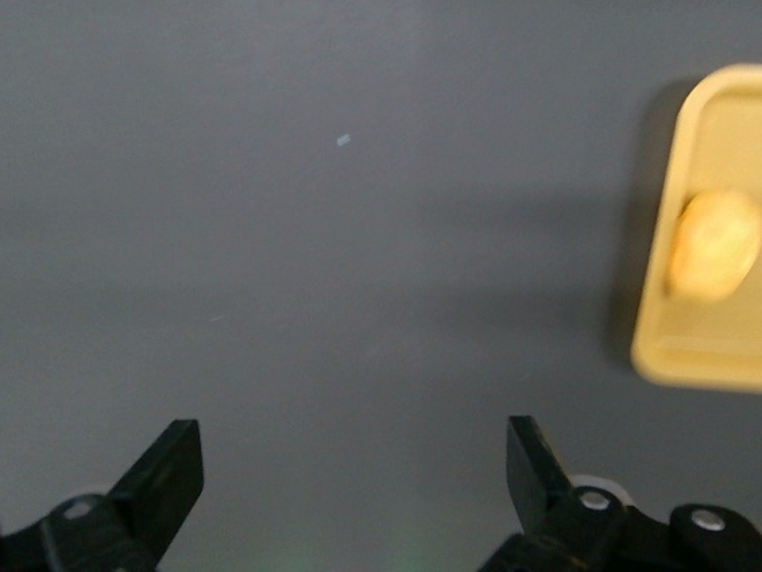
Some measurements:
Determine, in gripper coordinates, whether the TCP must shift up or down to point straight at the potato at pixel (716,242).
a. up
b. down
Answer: a.
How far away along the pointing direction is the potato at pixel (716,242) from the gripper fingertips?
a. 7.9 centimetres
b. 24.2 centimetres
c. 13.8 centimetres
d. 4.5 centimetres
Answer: b.
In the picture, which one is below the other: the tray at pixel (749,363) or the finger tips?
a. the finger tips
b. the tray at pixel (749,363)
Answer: a.
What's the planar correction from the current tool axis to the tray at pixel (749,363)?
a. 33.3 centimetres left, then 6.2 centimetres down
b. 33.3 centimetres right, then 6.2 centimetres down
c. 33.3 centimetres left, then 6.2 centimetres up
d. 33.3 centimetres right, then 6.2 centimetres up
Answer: b.
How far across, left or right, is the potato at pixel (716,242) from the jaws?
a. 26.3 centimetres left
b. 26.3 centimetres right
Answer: b.
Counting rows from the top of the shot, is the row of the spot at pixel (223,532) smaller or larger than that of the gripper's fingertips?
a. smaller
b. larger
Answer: b.
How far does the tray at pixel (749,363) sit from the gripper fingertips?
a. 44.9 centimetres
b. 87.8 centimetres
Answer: a.
